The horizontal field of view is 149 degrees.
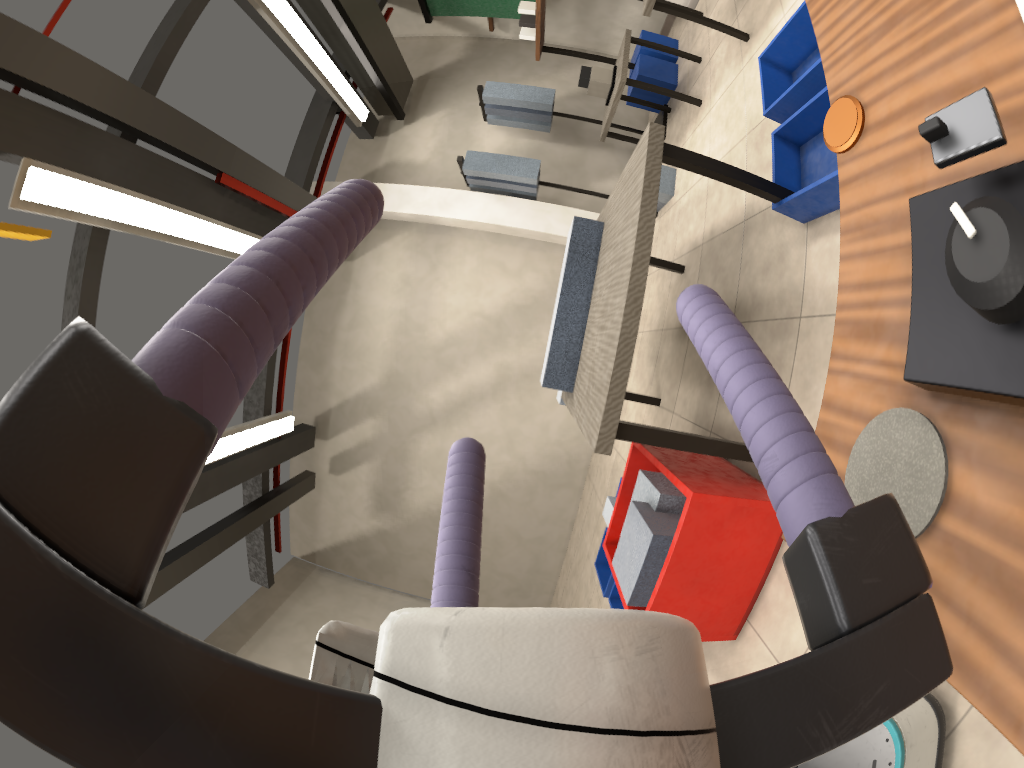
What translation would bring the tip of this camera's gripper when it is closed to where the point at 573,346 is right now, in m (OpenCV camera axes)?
(0.325, -0.177, 1.913)

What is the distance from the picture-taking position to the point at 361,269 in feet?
15.791

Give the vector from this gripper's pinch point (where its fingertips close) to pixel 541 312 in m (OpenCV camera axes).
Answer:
(0.363, -0.857, 4.631)

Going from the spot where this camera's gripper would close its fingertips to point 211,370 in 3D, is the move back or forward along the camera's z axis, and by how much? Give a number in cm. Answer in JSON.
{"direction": "back", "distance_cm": 10.0}

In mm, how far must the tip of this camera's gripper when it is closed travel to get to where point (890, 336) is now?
301

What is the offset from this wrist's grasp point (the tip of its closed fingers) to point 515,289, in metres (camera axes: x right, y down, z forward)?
(0.043, -1.144, 4.617)

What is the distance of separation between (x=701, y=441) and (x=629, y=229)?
802 mm

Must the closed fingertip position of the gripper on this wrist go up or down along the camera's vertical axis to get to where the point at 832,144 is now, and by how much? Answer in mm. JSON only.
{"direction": "up", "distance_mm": 225}

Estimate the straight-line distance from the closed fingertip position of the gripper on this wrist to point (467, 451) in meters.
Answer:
0.060

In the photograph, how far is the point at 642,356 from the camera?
11.577ft

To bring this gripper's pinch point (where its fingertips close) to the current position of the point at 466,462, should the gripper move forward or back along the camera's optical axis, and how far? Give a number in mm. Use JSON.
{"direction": "forward", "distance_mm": 23}

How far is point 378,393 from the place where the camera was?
496.3 cm

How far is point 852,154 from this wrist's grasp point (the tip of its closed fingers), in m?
0.399

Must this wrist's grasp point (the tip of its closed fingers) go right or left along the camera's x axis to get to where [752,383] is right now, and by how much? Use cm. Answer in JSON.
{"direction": "right", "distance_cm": 6.0}

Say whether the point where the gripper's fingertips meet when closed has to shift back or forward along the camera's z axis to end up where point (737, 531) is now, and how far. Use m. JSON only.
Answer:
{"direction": "forward", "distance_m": 0.986}

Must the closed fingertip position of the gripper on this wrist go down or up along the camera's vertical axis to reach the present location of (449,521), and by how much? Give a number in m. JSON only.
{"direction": "down", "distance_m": 0.073}

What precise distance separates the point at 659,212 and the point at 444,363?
3085 mm

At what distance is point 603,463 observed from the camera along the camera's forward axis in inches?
165.95

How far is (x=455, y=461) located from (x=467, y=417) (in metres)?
4.822

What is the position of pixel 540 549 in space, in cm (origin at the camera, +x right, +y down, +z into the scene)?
(39.2, 227.5, 507.8)
